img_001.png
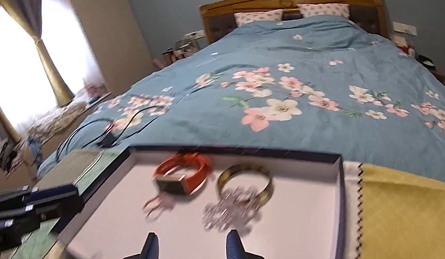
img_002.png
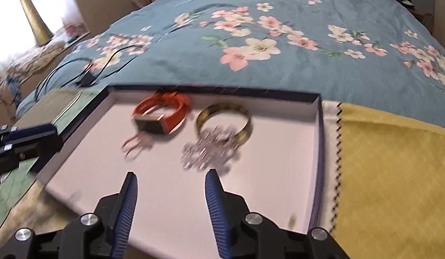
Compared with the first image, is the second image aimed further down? yes
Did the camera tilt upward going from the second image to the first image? yes
